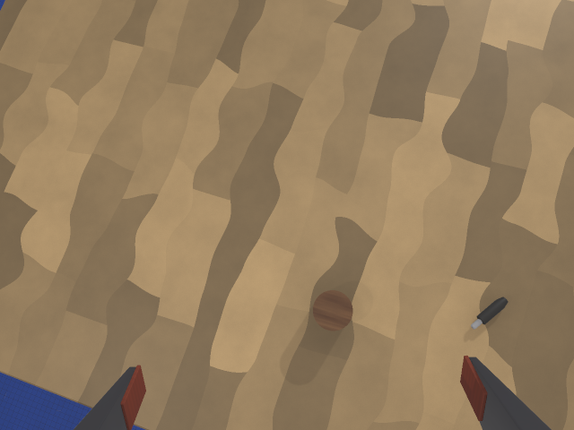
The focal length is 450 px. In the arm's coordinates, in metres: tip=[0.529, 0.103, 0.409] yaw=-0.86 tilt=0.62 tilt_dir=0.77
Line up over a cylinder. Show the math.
Cylinder: pixel (333, 310)
Spot straight below the gripper: (315, 327)
Offset right in the image ~ 0.019 m
Offset up in the image ~ 0.017 m
Image right, in the arm's axes = (cos(yaw), sin(yaw)) = (cos(-0.86), sin(-0.86)) = (0.652, -0.758)
Image up, in the arm's axes = (-sin(yaw), cos(yaw)) = (0.758, 0.652)
Move = offset right * image right + offset up * image up = 0.019 * (0.652, -0.758) + 0.017 * (0.758, 0.652) = (0.025, -0.003) m
Goal = tip + move = (0.529, 0.103) + (0.025, -0.003) = (0.554, 0.100) m
Distance to move = sqrt(0.025**2 + (-0.003)**2) = 0.025 m
Lined up already (within 0.02 m)? 0.025 >= 0.02, so no
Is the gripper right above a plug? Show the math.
Plug: pixel (490, 312)
Spot straight below the gripper: (315, 327)
Offset right in the image ~ 0.170 m
Offset up in the image ~ 0.009 m
Image right, in the arm's axes = (cos(yaw), sin(yaw)) = (cos(-0.86), sin(-0.86)) = (0.652, -0.758)
Image up, in the arm's axes = (-sin(yaw), cos(yaw)) = (0.758, 0.652)
Move = offset right * image right + offset up * image up = 0.170 * (0.652, -0.758) + 0.009 * (0.758, 0.652) = (0.118, -0.123) m
Goal = tip + move = (0.529, 0.103) + (0.118, -0.123) = (0.647, -0.020) m
Distance to move = sqrt(0.118**2 + (-0.123)**2) = 0.170 m
Lined up (within 0.02 m)? 0.170 >= 0.02, so no
